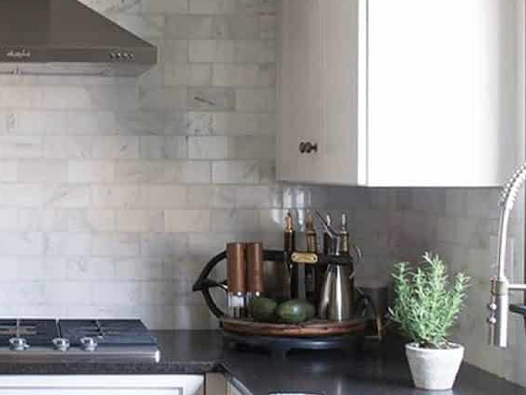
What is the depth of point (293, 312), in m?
3.617
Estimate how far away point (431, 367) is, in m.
2.998
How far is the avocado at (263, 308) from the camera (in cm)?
367.4
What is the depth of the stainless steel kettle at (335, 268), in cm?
370.7
